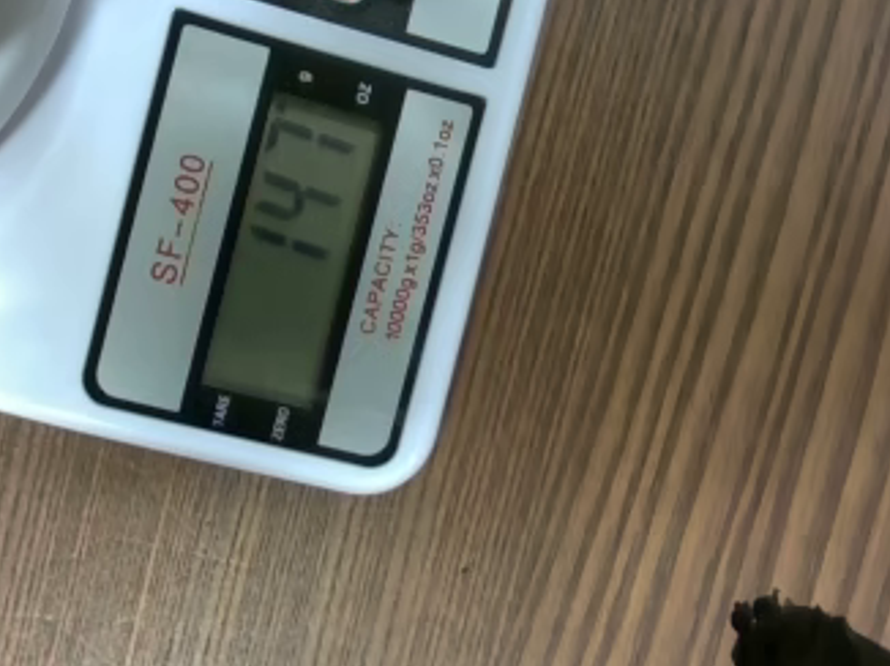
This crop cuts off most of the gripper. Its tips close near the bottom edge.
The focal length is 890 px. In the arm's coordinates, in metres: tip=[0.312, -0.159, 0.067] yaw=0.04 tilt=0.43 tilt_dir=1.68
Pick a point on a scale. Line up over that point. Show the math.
Scale: pixel (25, 301)
Going straight down, the gripper lands at: (359, 491)
Gap right in the picture: about -0.057 m
Gap up in the picture: about 0.036 m
Picture right, in the arm's axes = (cos(yaw), sin(yaw)) = (cos(0.04), sin(0.04)) = (0.999, 0.040)
Picture up, in the arm's axes = (-sin(yaw), cos(yaw)) = (-0.040, 0.999)
Move = gap right * picture right + gap up * picture up = -0.057 * (0.999, 0.040) + 0.036 * (-0.040, 0.999) = (-0.058, 0.034) m
Goal = tip + move = (0.312, -0.159) + (-0.058, 0.034) = (0.254, -0.125) m
Distance to move = sqrt((-0.058)^2 + 0.034^2) = 0.067 m
Lined up before moving (within 0.02 m)? 0.067 >= 0.02, so no
